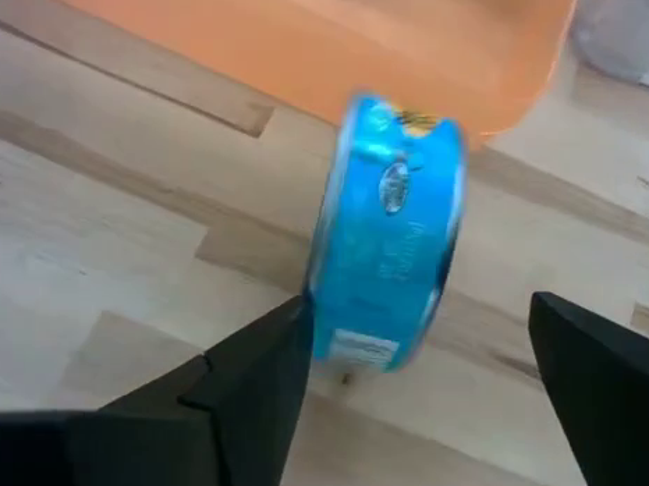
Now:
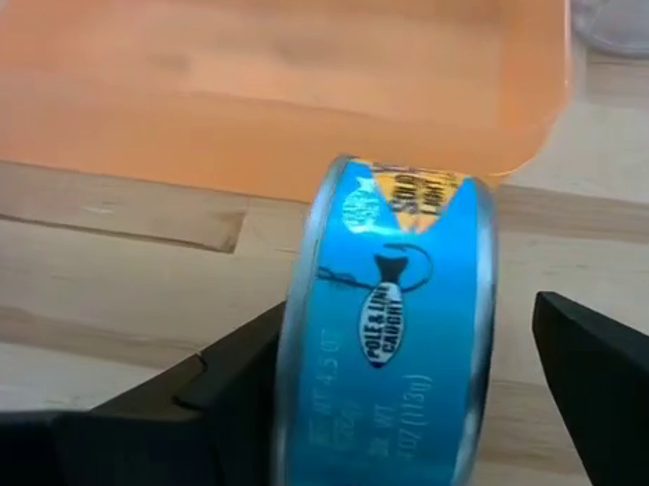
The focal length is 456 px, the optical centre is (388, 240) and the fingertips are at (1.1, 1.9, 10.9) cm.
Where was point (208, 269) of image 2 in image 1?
[236, 145]
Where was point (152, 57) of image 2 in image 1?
out of view
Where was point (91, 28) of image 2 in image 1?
out of view
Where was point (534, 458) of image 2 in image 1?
[454, 347]
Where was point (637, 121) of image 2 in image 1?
[599, 128]
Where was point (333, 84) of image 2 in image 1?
[373, 21]
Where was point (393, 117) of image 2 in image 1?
[414, 64]
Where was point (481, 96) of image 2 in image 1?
[485, 68]
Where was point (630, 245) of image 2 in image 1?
[566, 217]
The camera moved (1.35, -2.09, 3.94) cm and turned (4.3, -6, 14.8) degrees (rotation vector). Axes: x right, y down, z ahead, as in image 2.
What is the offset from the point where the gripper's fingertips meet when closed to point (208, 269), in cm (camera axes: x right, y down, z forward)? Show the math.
Same point in image 1: (236, 145)
Lens distortion: small
Without the rotation = (236, 145) rotated by (-4.3, 6, -14.8) degrees = (274, 216)
Shift in x = 274 - 208 = 66 px
Pixels from centre = 274 - 388 = -114 px
Depth = (focal length × move right - pixels from centre × move ahead) / shift = (456 × 1.35 - (-114) × 3.94) / 66 = (615.6 - (-449.16)) / 66 = 1064.76 / 66 = 16.1 cm
Right of the camera = (x - centre x) × depth / focal length = (208 - 388) × 16.1 / 456 = -6.4 cm
Down from the camera = (y - centre y) × depth / focal length = (269 - 240) × 16.1 / 456 = 1.0 cm
From the fingertips = (right, down, depth) - fingertips = (-6.4, 1.0, 16.1) - (1.1, 1.9, 10.9) = (-7.5, -0.9, 5.2) cm
Between the fingers? no
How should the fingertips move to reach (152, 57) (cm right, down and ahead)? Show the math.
Same point in image 1: out of view, so can't triangulate
Estimated depth ≈ 20.1 cm
Right of the camera ≈ -10.5 cm
Down from the camera ≈ -8.2 cm
From the fingertips = (right, down, depth) - fingertips = (-10.5, -8.2, 20.1) - (1.1, 1.9, 10.9) = (-11.6, -10.1, 9.2) cm
Between the fingers? no
